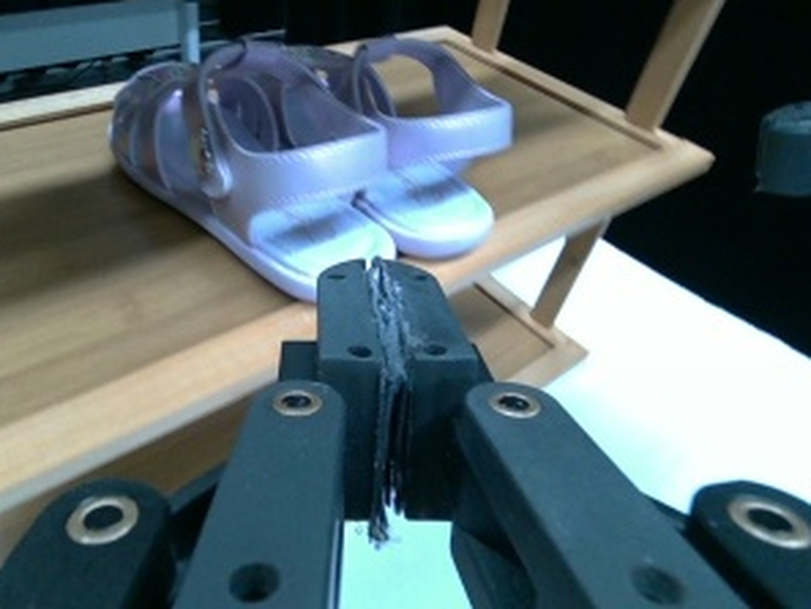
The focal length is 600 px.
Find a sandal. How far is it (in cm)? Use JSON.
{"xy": [222, 151], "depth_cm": 20.5}
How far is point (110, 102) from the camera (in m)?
0.332
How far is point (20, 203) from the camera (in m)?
0.263
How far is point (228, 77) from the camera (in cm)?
24.0
